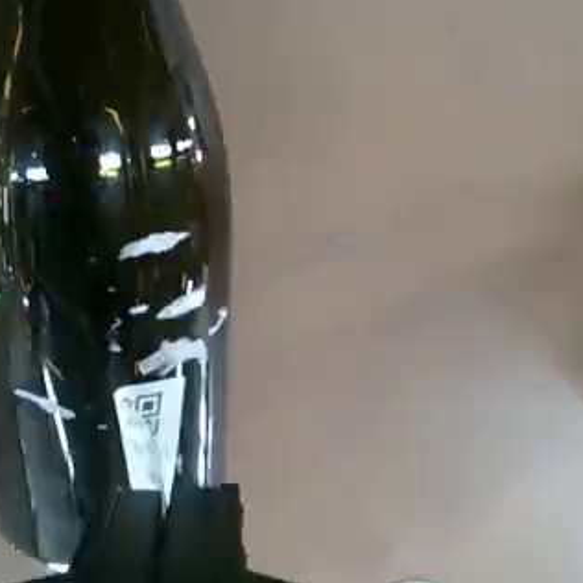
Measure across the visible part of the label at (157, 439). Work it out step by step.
Real span ≈ 1.7 cm
Edges: (122, 439), (178, 439)
Apparent span = 178 − 122 = 56 px
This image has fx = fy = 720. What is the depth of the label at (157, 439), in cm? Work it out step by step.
Depth = focal length × real span / apparent span = 720 × 1.7 / 56 = 21.9 cm
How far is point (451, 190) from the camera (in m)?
0.32
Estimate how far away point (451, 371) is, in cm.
38.6
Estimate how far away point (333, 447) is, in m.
0.38
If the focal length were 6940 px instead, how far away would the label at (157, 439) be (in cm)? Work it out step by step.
Depth = focal length × real span / apparent span = 6940 × 1.7 / 56 = 210.7 cm
